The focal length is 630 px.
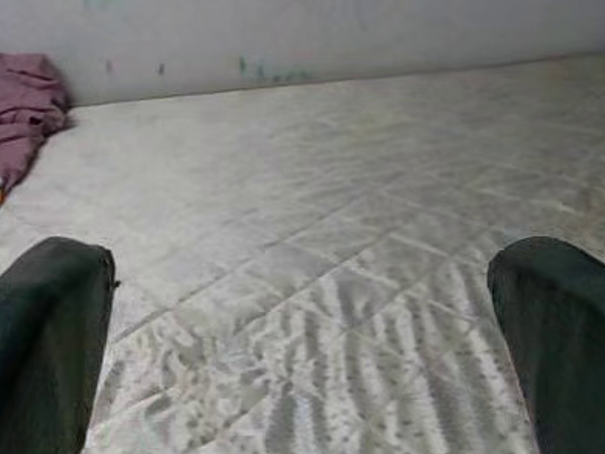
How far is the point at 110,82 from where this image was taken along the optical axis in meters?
1.404

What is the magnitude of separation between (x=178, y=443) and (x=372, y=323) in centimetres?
24.2

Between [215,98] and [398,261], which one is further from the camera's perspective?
[215,98]

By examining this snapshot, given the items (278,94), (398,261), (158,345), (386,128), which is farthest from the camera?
(278,94)

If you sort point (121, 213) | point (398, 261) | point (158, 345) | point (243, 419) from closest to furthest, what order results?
point (243, 419)
point (158, 345)
point (398, 261)
point (121, 213)

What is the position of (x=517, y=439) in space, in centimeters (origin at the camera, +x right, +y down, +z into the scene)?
(18.1, 17.9, 55.0)

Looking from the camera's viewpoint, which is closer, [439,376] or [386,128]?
[439,376]

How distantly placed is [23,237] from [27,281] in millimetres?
920

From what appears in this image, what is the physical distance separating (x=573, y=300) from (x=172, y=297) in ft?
2.308

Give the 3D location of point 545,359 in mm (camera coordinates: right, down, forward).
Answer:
(34, 19, 92)

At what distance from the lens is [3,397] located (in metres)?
0.062

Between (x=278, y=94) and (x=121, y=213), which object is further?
(x=278, y=94)

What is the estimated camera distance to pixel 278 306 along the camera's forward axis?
0.726 meters

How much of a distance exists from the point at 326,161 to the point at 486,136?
277 millimetres

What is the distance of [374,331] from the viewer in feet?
2.227

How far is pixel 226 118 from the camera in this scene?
1261mm

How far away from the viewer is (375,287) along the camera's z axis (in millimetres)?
743

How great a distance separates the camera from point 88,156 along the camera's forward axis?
45.34 inches

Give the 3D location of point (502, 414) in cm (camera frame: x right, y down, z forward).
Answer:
(17.6, 16.6, 57.4)

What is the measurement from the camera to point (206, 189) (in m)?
0.999

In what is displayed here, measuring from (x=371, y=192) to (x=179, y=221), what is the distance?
0.286 metres

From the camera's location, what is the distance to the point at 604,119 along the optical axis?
1109mm

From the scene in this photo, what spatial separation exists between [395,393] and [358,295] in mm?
154
